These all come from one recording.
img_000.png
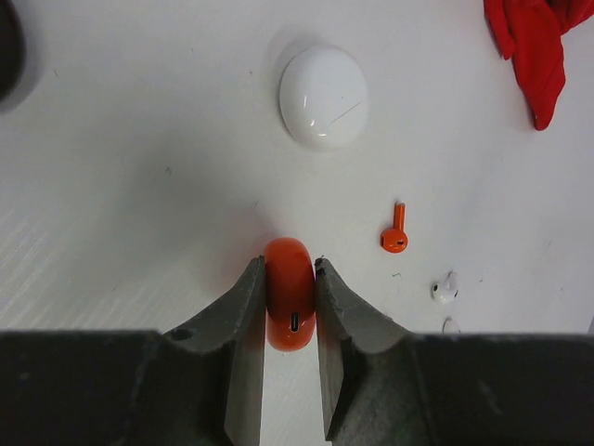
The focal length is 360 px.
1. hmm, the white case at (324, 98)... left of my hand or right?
Confirmed: right.
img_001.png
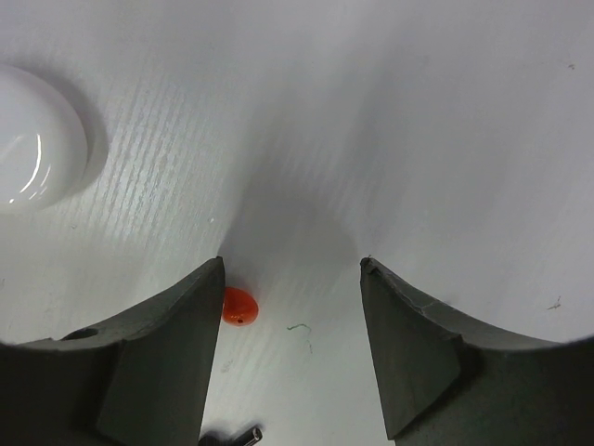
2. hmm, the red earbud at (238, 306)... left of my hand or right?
Hmm, left.
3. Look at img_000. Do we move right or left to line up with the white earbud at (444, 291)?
The answer is right.
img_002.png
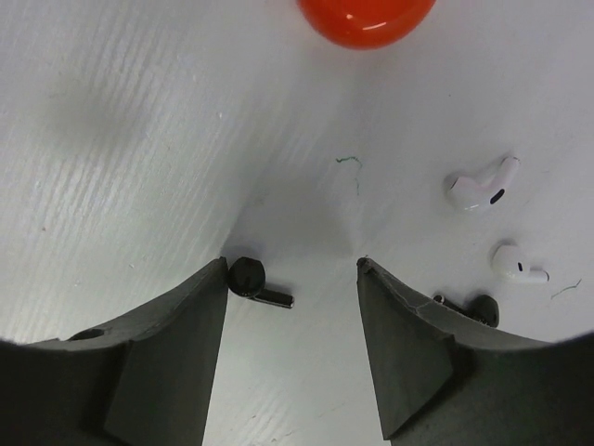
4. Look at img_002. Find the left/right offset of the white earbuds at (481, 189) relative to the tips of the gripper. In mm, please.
That's 76 mm to the right.
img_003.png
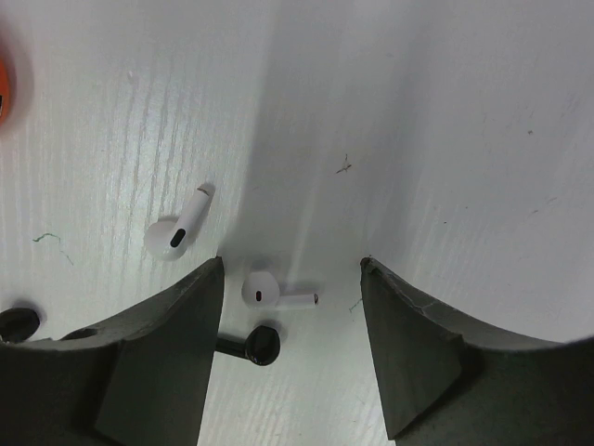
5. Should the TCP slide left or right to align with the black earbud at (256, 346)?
Left, no doubt.
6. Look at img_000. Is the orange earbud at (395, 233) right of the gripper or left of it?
My answer: right.
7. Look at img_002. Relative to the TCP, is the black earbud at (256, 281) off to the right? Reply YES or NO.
NO.
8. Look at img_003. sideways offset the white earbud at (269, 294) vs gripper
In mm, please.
My estimate is 9 mm to the left.
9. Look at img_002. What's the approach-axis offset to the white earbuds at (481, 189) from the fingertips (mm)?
About 21 mm.
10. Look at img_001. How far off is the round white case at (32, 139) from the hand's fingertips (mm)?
100 mm from the fingertips.
